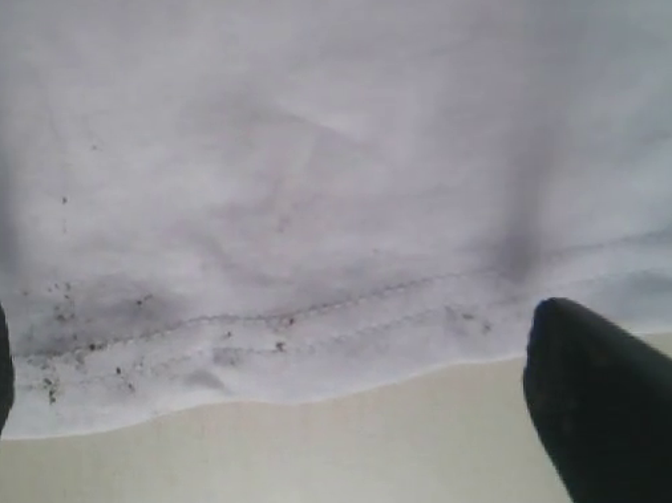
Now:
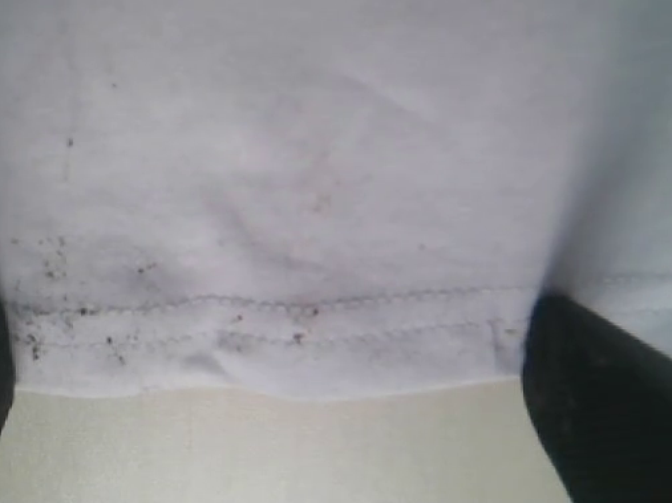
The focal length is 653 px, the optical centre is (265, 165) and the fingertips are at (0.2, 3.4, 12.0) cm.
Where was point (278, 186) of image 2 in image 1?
[245, 214]
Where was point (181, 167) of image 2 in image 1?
[161, 208]
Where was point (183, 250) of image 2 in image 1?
[173, 279]
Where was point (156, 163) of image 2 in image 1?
[139, 208]
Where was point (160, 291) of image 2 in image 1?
[157, 318]
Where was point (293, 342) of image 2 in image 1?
[276, 350]
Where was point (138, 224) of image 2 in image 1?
[131, 262]
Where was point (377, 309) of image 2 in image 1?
[347, 312]
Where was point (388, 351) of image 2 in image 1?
[362, 347]
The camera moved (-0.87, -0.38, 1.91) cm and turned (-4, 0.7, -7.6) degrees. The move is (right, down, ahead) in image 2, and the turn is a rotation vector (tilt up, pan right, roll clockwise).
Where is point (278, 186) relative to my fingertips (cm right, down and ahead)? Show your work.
In image 1: (245, 214)
Lens distortion: small
With the camera's turn undone = (245, 214) rotated by (4, -0.7, 7.6) degrees = (234, 165)
Parallax in x = 234 - 278 = -44 px
Pixels from centre = 234 - 265 = -31 px
Depth = (focal length * move right - pixels from centre * move ahead) / parallax = (653 * (-0.87) - (-31) * 1.91) / (-44) = (-568.11 - (-59.21)) / (-44) = -508.9 / (-44) = 11.6 cm
Right of the camera = (x - centre x) * depth / focal length = (278 - 265) * 11.6 / 653 = 0.2 cm
Down from the camera = (y - centre y) * depth / focal length = (186 - 165) * 11.6 / 653 = 0.4 cm
From the fingertips = (right, down, depth) - fingertips = (0.2, 0.4, 11.6) - (0.2, 3.4, 12.0) = (0.0, -3.0, -0.4) cm
Between the fingers? no
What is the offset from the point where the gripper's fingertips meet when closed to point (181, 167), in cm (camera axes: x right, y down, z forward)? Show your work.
In image 1: (161, 208)
Lens distortion: small
With the camera's turn undone = (161, 208) rotated by (4, -0.7, 7.6) degrees = (151, 148)
Parallax in x = 151 - 181 = -30 px
Pixels from centre = 151 - 265 = -114 px
Depth = (focal length * move right - pixels from centre * move ahead) / parallax = (653 * (-0.87) - (-114) * 1.91) / (-30) = (-568.11 - (-217.74)) / (-30) = -350.37 / (-30) = 11.7 cm
Right of the camera = (x - centre x) * depth / focal length = (181 - 265) * 11.7 / 653 = -1.5 cm
Down from the camera = (y - centre y) * depth / focal length = (167 - 165) * 11.7 / 653 = 0.0 cm
From the fingertips = (right, down, depth) - fingertips = (-1.5, 0.0, 11.7) - (0.2, 3.4, 12.0) = (-1.7, -3.4, -0.3) cm
Between the fingers? no
